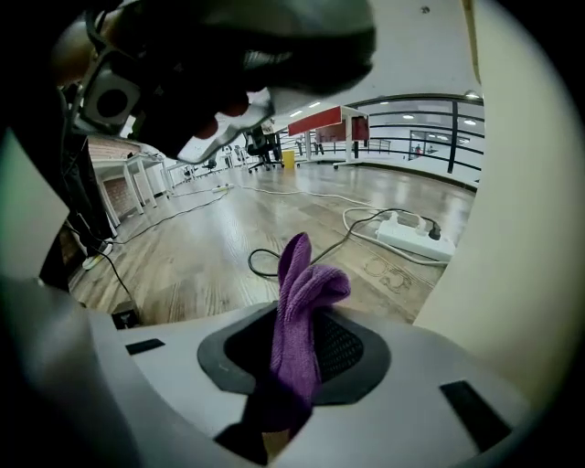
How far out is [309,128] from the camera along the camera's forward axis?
1662 mm

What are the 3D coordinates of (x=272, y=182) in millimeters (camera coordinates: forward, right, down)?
(1238, -213, -501)

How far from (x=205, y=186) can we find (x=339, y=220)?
2.127 meters

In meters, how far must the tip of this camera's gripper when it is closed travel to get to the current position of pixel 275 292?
0.163

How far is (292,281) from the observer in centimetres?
10.4

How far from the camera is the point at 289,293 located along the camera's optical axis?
3.87 inches

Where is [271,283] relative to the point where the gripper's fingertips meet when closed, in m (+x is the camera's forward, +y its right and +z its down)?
(0.168, -0.044, 0.047)

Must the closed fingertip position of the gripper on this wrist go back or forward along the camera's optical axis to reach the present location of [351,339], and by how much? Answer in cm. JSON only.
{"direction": "back", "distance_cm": 4.8}

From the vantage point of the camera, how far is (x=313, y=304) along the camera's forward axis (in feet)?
0.302

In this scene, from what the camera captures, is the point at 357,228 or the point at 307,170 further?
the point at 307,170

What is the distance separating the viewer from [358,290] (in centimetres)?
23.7

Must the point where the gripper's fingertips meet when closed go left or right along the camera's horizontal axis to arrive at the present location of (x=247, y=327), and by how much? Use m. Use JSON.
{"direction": "left", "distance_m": 0.019}

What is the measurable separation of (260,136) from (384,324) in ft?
8.709

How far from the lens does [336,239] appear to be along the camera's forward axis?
378mm

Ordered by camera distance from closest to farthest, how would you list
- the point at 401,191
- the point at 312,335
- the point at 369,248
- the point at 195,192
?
the point at 312,335
the point at 369,248
the point at 401,191
the point at 195,192

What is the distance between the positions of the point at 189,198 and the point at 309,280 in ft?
5.462

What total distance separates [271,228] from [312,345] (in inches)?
16.75

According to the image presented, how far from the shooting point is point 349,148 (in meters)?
1.632

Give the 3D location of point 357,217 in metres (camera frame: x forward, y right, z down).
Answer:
(0.481, 0.230, -0.069)

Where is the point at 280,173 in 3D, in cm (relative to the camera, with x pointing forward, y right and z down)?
(174.2, -20.5, -83.5)

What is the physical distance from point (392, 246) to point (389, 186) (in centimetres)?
72.7

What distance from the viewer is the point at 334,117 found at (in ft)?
4.210

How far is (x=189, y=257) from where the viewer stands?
378mm

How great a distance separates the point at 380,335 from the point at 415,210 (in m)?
0.666

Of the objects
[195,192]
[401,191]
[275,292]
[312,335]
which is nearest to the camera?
[312,335]

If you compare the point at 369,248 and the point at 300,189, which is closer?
the point at 369,248

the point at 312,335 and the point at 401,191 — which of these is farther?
the point at 401,191
